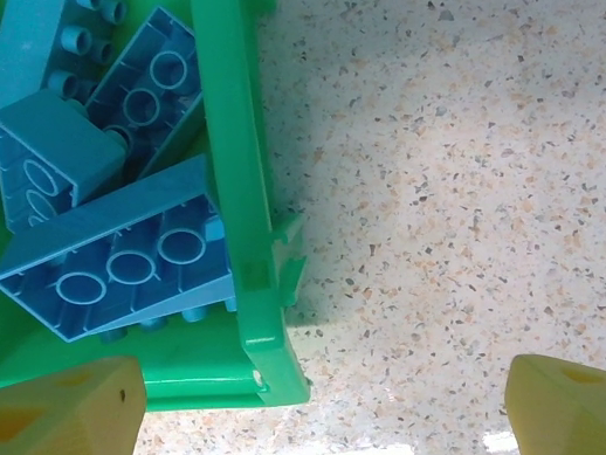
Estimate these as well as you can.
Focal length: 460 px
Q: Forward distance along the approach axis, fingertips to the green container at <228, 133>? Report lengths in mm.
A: Roughly 30mm
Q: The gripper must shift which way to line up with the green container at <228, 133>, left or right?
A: Left
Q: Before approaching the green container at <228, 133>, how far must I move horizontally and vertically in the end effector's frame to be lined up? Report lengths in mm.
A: 21mm left / 42mm up
